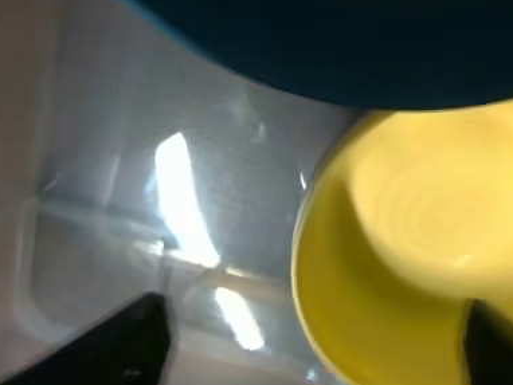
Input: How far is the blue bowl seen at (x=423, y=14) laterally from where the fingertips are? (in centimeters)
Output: That's 3.6 cm right.
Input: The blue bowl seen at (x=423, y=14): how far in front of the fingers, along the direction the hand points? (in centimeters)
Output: Looks like 7.6 cm.
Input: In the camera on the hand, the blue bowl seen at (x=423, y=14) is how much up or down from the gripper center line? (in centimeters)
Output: 6.0 cm up in the tool frame.
